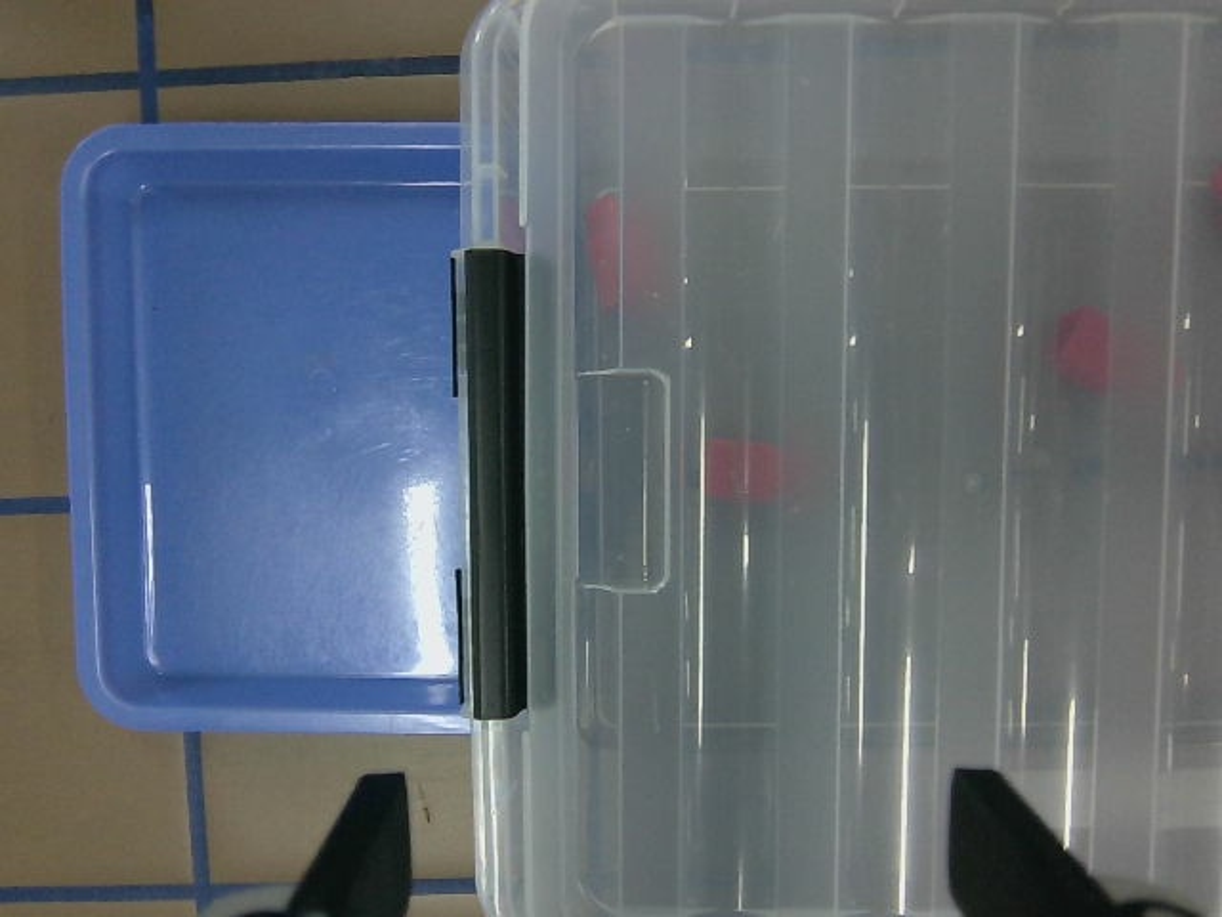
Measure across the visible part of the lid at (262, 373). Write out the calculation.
Actual size ≈ 33.5 cm
Opposite edges: (259, 125), (268, 729)
Size in pixels = √((268 - 259)² + (729 - 125)²) = 604 px
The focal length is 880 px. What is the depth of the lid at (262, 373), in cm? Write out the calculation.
Distance from the camera = focal length × actual size / size in pixels = 880 × 33.5 / 604 = 48.8 cm
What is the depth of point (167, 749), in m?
0.523
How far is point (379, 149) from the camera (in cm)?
47.8
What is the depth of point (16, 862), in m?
0.531
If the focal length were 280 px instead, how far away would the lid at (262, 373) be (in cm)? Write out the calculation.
Distance from the camera = focal length × actual size / size in pixels = 280 × 33.5 / 604 = 15.5 cm
